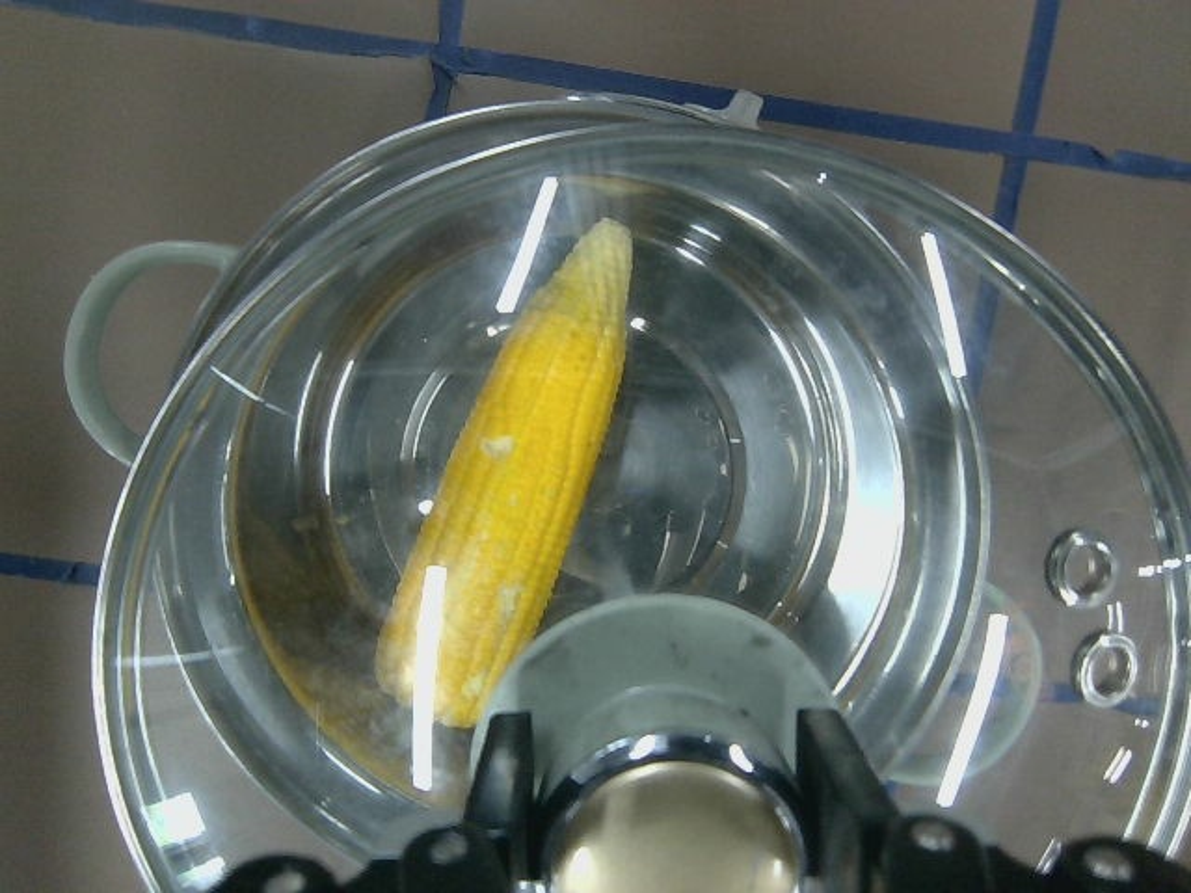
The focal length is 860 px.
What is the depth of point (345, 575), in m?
0.274
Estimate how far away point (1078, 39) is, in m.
0.352
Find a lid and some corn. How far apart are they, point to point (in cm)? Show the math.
Lid: pixel (875, 438), depth ≈ 27.2 cm
Corn: pixel (481, 572), depth ≈ 28.2 cm
Offset across the image ≈ 13.4 cm
Depth offset = 28.2 − 27.2 = 1.0 cm
Total distance = √(offset across the image² + depth offset²) = √(13.4² + 1.0²) = 13.4 cm
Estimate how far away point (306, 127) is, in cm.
35.0
